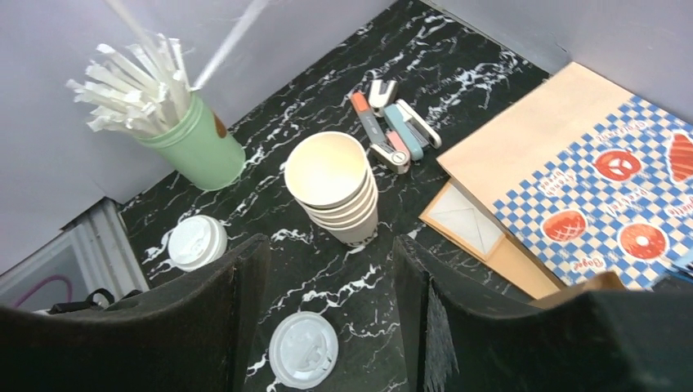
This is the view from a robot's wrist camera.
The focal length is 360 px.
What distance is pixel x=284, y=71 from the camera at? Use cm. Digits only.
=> 68.1
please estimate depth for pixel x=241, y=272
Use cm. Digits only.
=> 10.6
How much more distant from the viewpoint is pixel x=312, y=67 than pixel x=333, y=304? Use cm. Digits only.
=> 20.0
